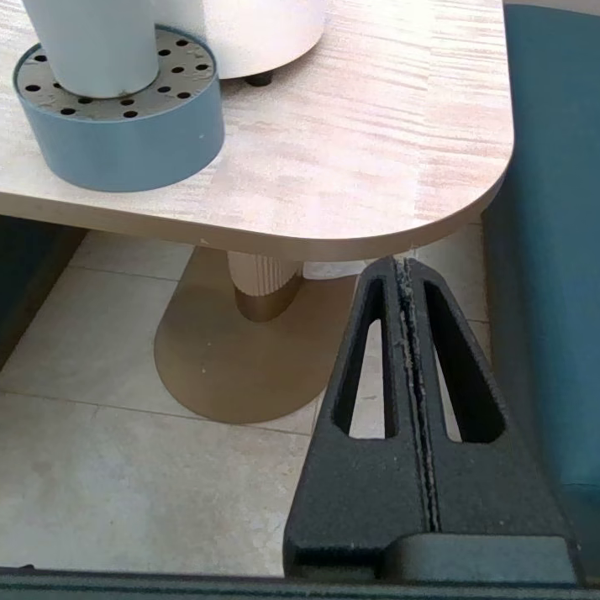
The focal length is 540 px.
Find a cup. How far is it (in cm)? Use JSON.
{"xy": [92, 41], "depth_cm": 29.0}
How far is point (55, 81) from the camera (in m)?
0.324
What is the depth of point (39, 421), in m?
0.999
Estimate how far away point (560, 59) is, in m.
1.155
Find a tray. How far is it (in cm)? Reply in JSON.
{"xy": [120, 121], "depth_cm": 30.2}
